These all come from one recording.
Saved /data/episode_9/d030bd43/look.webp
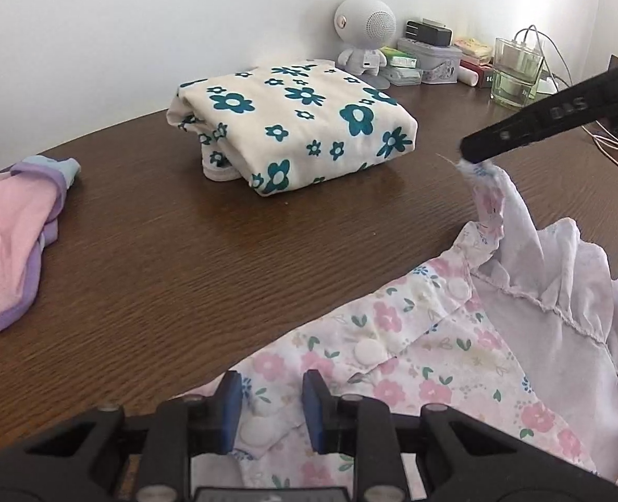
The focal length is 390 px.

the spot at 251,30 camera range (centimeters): 43.3
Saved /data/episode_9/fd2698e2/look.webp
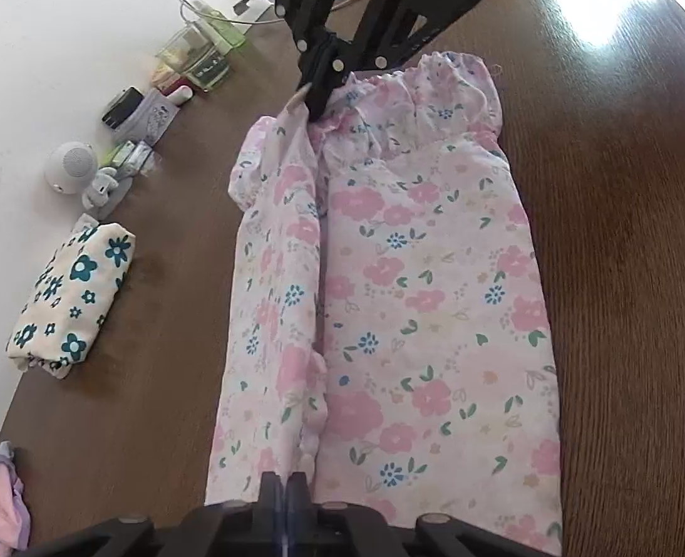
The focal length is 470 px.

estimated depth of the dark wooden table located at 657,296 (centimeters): 16.2
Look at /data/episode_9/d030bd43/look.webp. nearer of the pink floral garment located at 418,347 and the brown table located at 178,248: pink floral garment
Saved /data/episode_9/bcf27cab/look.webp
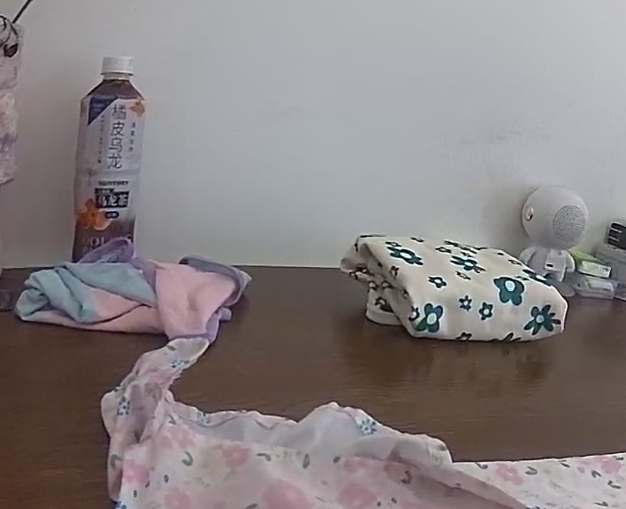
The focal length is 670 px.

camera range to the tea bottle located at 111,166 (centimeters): 59.9
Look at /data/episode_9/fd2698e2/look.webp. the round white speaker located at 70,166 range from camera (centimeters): 59.0
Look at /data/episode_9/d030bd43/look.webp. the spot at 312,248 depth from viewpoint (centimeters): 24.2
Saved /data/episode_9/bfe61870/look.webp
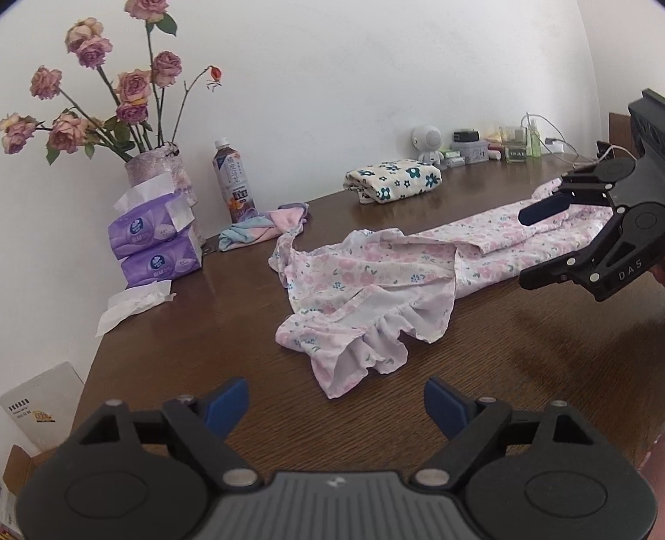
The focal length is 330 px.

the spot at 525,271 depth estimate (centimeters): 22.6
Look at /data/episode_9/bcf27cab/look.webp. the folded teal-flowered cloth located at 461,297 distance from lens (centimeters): 53.4
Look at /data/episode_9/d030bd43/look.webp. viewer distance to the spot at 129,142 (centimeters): 34.2
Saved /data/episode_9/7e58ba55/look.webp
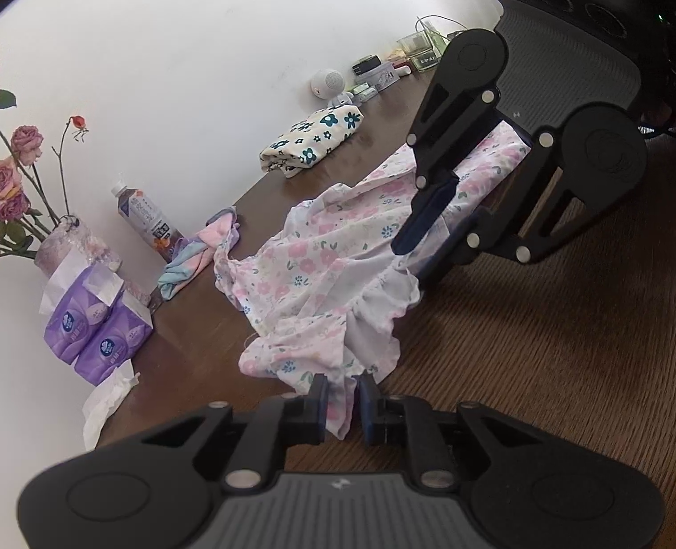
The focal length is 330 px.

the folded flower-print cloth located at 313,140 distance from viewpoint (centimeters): 51.9
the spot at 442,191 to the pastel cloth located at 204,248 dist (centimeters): 41.7
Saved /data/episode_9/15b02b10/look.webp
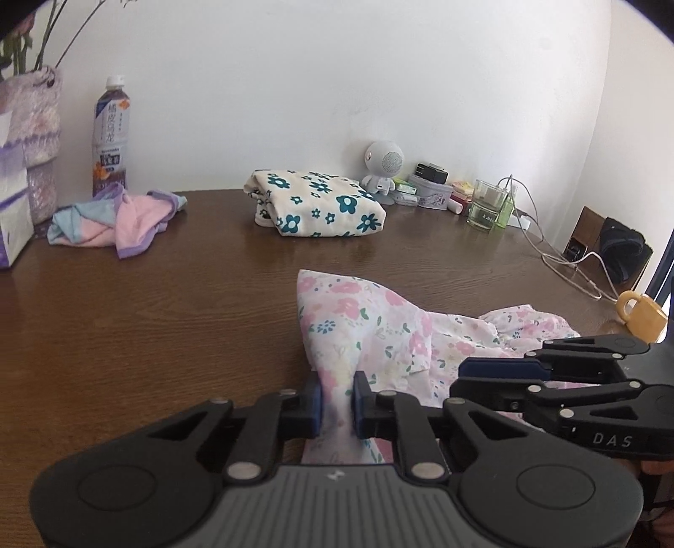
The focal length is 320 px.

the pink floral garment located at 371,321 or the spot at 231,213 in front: pink floral garment located at 371,321
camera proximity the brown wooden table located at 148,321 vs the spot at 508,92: brown wooden table located at 148,321
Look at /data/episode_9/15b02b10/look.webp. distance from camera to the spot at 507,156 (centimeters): 82.9
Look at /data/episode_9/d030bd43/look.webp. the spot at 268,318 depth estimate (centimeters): 19.8
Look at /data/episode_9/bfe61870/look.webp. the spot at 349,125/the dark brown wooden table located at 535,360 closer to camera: dark brown wooden table located at 535,360
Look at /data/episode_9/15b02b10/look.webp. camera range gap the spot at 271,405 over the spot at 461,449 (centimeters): 2.4
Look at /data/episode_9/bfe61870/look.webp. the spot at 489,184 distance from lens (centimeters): 64.0
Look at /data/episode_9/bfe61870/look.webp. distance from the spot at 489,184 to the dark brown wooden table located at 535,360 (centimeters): 54.2
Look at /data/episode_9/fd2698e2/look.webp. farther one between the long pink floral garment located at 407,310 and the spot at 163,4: spot at 163,4
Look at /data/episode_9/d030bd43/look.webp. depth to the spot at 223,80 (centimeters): 29.2
